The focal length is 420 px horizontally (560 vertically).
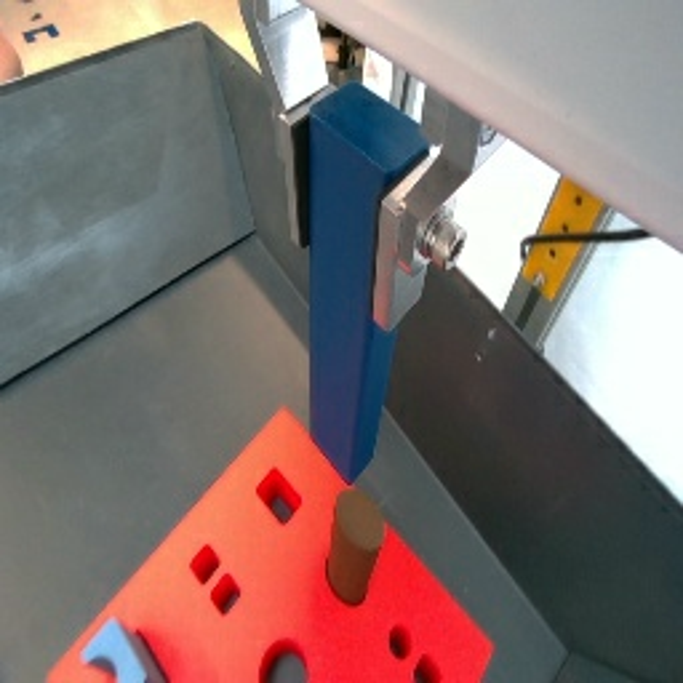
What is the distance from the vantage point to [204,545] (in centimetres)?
33.3

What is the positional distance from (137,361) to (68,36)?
2.309 meters

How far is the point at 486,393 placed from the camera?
14.24 inches

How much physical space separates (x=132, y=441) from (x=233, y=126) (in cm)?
32.3

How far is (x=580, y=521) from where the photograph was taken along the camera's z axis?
32.3 centimetres

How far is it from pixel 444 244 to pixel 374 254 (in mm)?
30

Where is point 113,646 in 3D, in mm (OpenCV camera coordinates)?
(-136, 141, 254)

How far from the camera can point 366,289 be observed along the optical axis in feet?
0.472

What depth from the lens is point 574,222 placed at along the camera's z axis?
0.312 meters

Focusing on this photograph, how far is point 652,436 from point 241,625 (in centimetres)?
37.6

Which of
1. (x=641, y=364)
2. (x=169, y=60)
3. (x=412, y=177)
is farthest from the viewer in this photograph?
(x=169, y=60)

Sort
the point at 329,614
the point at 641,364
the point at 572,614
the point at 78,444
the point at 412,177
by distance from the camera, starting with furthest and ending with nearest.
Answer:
the point at 78,444, the point at 641,364, the point at 572,614, the point at 329,614, the point at 412,177

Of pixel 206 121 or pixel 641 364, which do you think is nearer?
pixel 641 364

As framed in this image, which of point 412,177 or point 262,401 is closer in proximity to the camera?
point 412,177

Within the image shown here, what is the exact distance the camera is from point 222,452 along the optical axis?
16.66 inches

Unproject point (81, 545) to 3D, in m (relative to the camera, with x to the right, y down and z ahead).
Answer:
(-0.229, 0.139, 0.373)

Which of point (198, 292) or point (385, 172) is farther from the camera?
point (198, 292)

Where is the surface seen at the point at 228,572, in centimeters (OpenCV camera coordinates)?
(-8.3, 13.6, 32.5)

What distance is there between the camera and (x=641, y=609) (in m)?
0.303

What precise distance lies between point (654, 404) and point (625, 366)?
34mm

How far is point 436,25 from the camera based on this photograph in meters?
0.074

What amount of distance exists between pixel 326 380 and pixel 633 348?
1.055ft

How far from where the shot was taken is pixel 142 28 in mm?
2195
